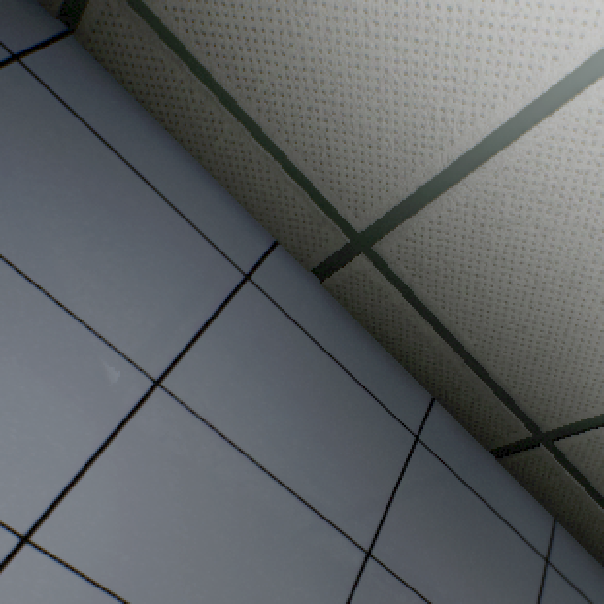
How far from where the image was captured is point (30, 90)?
1910 millimetres

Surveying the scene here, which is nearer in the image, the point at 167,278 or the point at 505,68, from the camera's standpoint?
the point at 505,68

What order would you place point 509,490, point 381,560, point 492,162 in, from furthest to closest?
1. point 509,490
2. point 381,560
3. point 492,162

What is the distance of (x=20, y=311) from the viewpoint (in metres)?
1.62

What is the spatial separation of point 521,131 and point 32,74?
4.33 ft

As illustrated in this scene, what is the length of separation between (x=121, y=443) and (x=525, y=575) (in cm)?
159

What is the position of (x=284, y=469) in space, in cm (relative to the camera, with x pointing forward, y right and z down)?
(182, -4, 50)

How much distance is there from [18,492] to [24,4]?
4.47ft

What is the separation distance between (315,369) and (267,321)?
0.72 ft

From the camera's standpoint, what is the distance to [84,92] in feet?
6.59

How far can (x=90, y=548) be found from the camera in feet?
4.76

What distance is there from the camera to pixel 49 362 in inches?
63.0

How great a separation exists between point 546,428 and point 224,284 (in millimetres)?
1241

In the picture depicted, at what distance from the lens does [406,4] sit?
1545 mm

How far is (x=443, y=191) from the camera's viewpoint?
179 cm

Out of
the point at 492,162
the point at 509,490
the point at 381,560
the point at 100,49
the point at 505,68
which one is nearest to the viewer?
the point at 505,68

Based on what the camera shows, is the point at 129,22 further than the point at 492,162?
Yes

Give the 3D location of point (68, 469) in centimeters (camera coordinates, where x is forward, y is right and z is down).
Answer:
(151, -52, 40)

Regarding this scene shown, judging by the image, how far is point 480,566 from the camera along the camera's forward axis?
2082mm

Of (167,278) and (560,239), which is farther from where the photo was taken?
(167,278)

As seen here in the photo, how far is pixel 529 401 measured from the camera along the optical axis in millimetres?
2098

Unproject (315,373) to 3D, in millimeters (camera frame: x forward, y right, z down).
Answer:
(2038, 55, 244)

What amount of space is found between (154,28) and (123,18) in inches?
3.4
